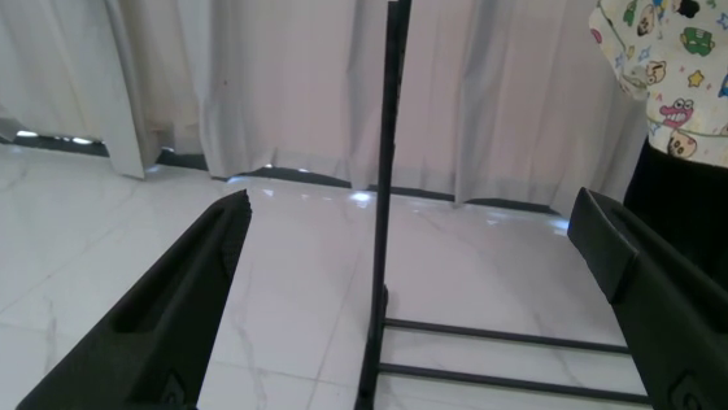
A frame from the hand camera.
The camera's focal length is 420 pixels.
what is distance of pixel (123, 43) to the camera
1.45 m

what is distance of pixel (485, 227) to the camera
1.45 m

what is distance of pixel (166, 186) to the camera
1.57 m

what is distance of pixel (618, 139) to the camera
1.39 m

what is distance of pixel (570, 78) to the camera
1.37 m

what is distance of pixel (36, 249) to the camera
1.23 m

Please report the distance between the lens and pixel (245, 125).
1.62 m

